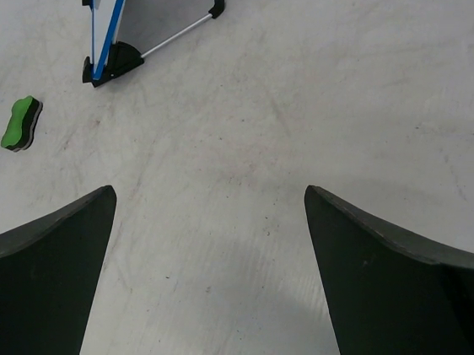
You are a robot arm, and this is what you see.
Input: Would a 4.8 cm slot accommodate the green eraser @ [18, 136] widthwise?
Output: yes
